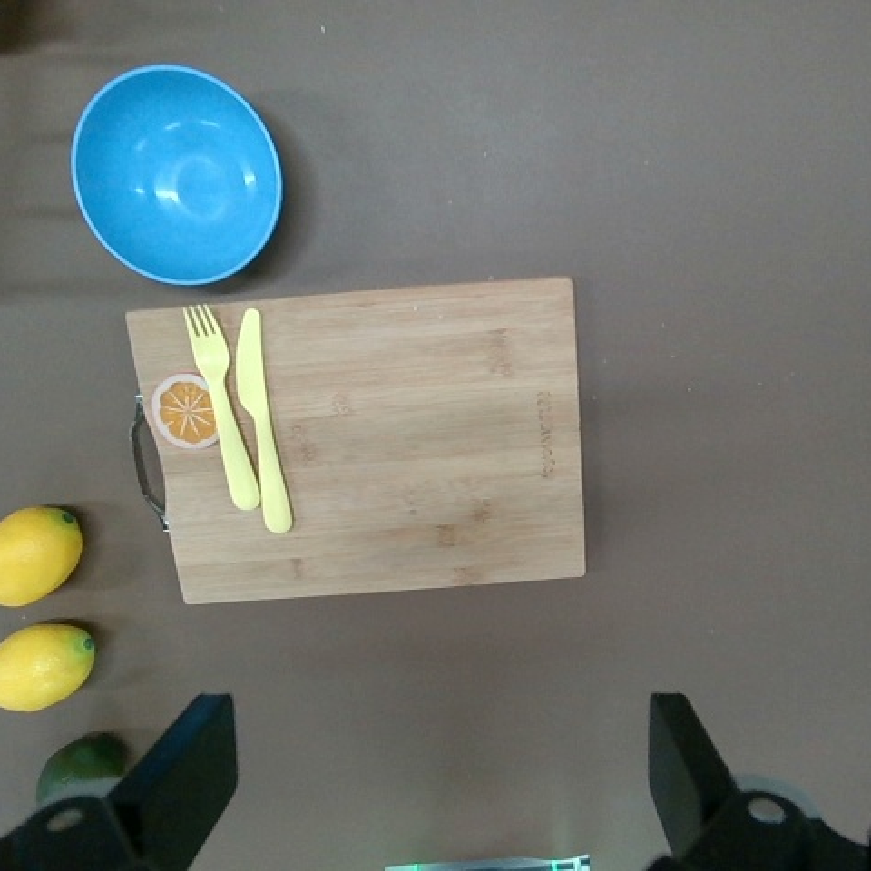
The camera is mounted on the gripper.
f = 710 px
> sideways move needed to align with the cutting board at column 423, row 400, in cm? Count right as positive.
-3.9
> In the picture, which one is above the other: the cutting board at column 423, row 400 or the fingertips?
the cutting board at column 423, row 400
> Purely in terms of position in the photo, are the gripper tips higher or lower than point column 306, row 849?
higher
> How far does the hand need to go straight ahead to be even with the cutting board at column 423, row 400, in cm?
37.5
